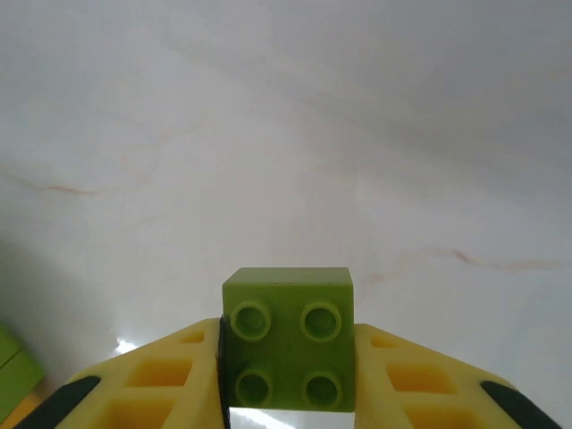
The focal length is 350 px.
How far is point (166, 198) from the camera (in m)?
0.180
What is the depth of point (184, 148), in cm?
17.7
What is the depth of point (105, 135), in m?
0.181
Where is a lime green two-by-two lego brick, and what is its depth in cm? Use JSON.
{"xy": [288, 336], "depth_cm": 8.0}
